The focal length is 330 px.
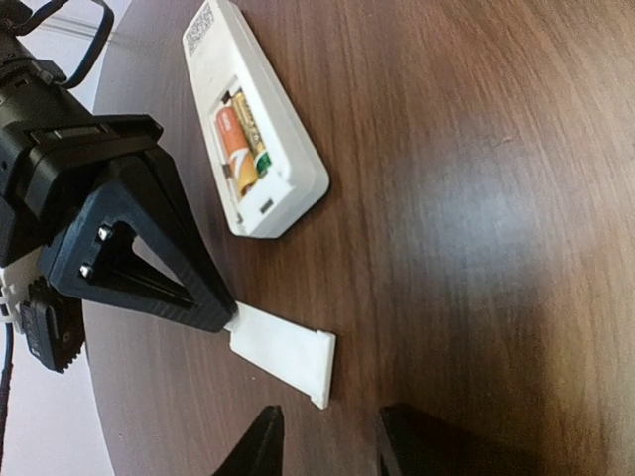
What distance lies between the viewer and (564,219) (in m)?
0.065

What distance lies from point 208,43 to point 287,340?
0.468 feet

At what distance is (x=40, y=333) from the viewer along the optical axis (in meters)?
0.124

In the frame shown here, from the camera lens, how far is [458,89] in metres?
0.082

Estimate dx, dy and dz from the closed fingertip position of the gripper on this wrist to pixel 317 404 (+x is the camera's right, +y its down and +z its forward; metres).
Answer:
(-0.004, 0.002, 0.016)

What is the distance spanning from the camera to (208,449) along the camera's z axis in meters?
0.171

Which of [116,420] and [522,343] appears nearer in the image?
[522,343]

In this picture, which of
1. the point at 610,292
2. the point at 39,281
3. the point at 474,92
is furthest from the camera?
the point at 39,281

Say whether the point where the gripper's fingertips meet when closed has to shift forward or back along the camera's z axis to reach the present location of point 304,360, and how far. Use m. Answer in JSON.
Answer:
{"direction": "forward", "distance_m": 0.022}

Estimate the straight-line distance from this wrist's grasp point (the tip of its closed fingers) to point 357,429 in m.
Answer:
0.016

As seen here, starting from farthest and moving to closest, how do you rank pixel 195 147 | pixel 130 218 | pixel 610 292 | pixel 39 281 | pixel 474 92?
pixel 195 147 > pixel 39 281 > pixel 130 218 > pixel 474 92 > pixel 610 292

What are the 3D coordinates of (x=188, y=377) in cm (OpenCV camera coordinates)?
(-8.5, 7.9, 18.2)

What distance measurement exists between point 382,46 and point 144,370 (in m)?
0.279

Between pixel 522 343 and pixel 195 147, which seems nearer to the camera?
pixel 522 343

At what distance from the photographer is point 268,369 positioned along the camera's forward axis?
0.421 ft

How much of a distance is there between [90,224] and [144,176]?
0.088ft

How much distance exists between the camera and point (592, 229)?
60 millimetres

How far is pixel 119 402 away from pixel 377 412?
363mm

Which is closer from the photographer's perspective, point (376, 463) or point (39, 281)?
point (376, 463)

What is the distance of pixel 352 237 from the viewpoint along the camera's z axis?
0.106 m

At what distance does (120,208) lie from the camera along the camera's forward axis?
10.1 centimetres

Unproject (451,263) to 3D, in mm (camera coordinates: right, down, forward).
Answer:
(33, 4, 84)

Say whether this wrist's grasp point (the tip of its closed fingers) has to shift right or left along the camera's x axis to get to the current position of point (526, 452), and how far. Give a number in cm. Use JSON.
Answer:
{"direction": "right", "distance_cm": 5.2}

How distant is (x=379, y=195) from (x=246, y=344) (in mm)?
87

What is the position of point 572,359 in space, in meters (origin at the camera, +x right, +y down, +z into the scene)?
(0.059, 0.027, 0.062)

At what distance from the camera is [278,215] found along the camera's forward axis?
0.359 ft

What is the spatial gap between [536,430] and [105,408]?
1.765 feet
